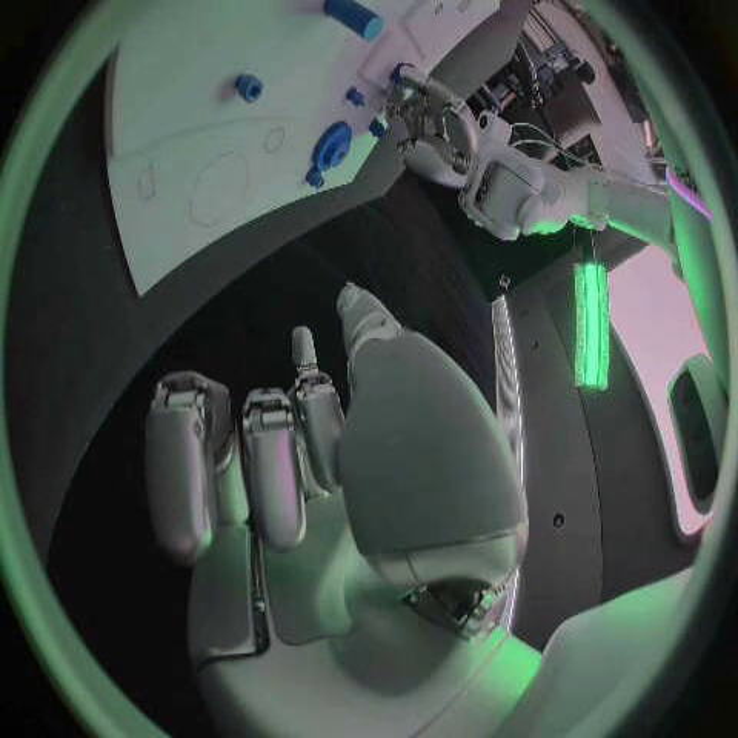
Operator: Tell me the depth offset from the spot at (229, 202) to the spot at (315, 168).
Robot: Approximately 65 millimetres.
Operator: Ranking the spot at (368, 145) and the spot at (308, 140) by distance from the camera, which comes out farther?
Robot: The spot at (368, 145).
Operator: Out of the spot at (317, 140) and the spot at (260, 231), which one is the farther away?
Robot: The spot at (260, 231).
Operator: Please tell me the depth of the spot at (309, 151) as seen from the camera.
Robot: Approximately 189 millimetres.
